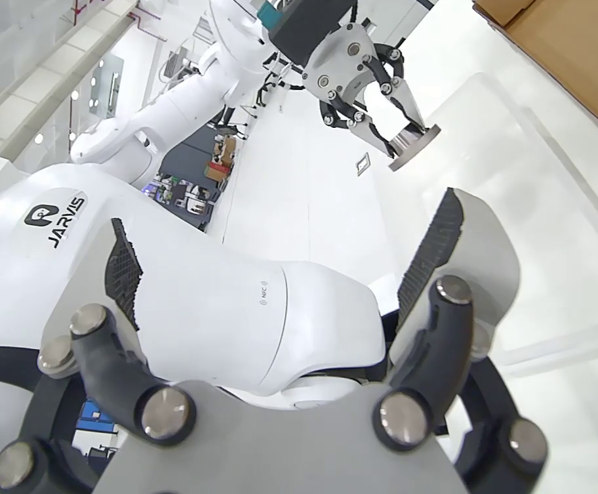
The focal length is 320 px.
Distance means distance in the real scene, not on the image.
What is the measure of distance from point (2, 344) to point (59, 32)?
6.66m

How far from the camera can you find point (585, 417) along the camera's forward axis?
274 millimetres

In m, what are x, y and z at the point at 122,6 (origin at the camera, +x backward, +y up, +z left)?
(-4.847, 4.239, 3.179)

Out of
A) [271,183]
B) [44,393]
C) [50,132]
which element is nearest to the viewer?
[44,393]

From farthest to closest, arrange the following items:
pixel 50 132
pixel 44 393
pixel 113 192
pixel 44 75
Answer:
1. pixel 50 132
2. pixel 44 75
3. pixel 113 192
4. pixel 44 393

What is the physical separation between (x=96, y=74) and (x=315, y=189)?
210.11 inches

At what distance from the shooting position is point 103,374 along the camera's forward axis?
67mm

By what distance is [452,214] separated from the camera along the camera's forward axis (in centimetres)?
8.9

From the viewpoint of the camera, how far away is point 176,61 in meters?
5.23

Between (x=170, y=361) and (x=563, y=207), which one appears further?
(x=170, y=361)

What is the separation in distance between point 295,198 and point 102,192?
8.541 feet

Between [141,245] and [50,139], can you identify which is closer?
[141,245]

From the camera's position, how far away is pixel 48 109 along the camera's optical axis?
14.017ft

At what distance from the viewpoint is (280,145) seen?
371.3 centimetres

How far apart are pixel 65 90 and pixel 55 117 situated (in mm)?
603

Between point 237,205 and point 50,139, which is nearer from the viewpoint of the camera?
point 237,205

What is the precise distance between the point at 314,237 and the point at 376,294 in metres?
1.36

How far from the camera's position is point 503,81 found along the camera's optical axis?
1.385 feet

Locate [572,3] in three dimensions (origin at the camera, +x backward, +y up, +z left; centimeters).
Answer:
(-34.5, 30.8, -35.5)

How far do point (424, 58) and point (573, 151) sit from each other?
0.40 meters

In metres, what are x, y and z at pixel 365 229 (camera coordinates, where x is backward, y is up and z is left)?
(-1.817, 0.100, -0.362)

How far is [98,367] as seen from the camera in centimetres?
6.9

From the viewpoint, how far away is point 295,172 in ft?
10.26
